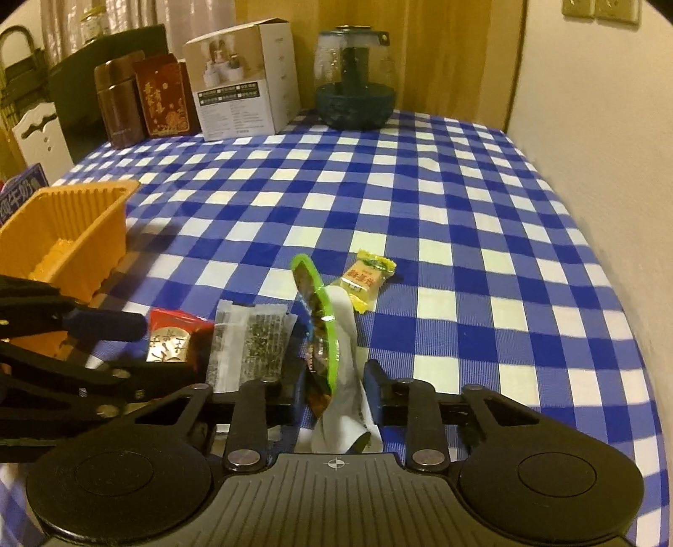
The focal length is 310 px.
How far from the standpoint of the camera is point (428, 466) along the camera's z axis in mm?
53

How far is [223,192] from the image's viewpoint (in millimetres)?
321

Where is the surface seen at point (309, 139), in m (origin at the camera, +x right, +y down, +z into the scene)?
(-0.037, -0.217, 0.414)

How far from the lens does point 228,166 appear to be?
368mm

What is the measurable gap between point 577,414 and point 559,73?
42.1 centimetres

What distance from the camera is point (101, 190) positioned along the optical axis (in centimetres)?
23.9

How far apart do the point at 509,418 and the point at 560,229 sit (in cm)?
29.2

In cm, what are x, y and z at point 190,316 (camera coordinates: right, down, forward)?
(-9.6, 1.7, 19.2)

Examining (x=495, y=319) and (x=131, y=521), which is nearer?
(x=131, y=521)

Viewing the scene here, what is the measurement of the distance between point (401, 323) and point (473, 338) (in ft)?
0.161

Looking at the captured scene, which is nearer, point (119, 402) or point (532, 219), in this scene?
point (119, 402)

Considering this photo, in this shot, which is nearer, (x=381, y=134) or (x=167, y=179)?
(x=167, y=179)

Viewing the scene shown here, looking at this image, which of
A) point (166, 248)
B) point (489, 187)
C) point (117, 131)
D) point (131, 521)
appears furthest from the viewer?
point (117, 131)

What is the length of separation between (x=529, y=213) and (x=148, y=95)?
635 millimetres

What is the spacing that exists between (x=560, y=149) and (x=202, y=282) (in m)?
0.445

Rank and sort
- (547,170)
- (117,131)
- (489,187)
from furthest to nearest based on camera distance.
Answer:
(117,131)
(547,170)
(489,187)

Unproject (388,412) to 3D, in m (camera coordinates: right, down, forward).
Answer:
(0.017, 0.039, 0.095)

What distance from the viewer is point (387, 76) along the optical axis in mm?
379

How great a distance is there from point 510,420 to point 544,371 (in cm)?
13.3

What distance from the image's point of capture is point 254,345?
164 mm

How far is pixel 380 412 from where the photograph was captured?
97mm

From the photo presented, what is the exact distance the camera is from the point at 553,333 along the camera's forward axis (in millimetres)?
186

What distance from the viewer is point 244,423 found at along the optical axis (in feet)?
0.228
